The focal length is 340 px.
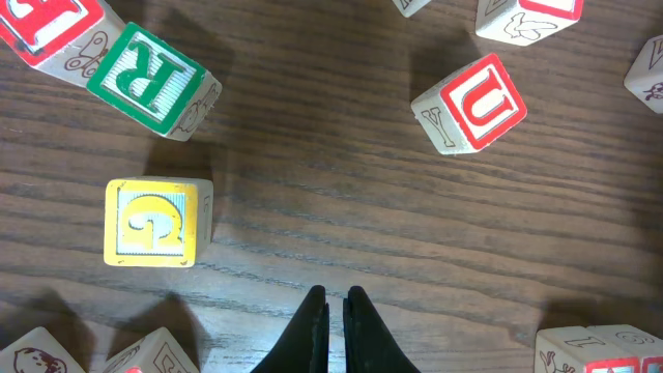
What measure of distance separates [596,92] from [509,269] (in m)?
0.105

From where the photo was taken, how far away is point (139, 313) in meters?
0.147

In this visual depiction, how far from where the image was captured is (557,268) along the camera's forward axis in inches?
7.09

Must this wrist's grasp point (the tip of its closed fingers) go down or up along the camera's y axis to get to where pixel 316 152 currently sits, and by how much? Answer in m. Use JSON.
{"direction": "up", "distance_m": 0.049}

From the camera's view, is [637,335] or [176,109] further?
[637,335]

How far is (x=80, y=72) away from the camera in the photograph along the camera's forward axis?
12.3 centimetres

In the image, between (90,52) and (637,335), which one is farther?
(637,335)

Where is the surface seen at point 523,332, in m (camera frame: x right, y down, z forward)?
(0.102, 0.078, 0.179)

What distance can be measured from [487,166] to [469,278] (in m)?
0.058

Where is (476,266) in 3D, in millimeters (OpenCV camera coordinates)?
(73, 41, 172)

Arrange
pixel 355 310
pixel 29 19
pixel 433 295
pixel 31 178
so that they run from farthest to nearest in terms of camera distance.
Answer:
1. pixel 433 295
2. pixel 31 178
3. pixel 29 19
4. pixel 355 310

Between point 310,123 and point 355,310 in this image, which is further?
point 310,123

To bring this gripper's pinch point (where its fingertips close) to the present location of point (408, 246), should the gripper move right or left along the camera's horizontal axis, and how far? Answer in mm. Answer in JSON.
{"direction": "right", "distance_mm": 37}

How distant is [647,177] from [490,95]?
127mm

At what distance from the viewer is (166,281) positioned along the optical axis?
0.148 m

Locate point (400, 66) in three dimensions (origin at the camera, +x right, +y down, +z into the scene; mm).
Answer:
(31, -56, 158)

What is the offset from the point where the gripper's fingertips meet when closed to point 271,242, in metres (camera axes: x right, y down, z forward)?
(-0.027, -0.008, 0.059)

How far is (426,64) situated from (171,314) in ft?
0.539

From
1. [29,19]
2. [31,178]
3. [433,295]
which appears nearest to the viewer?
[29,19]

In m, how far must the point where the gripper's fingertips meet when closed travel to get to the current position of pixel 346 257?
0.065

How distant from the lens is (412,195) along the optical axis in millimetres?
164

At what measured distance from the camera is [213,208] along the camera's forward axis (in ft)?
0.488

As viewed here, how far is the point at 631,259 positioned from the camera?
188 millimetres

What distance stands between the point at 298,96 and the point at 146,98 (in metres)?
0.062

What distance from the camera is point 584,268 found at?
0.183m

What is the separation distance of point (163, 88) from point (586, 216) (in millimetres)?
212

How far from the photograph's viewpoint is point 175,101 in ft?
0.378
